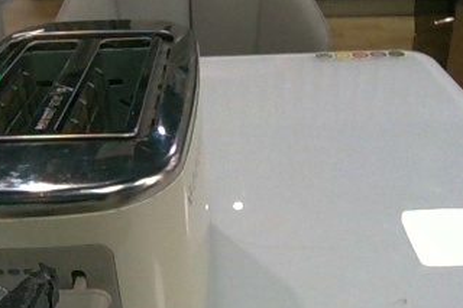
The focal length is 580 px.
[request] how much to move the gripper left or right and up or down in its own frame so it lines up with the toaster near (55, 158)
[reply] 8.7 cm to the left, 7.1 cm down
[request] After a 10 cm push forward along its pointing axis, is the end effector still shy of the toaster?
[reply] yes
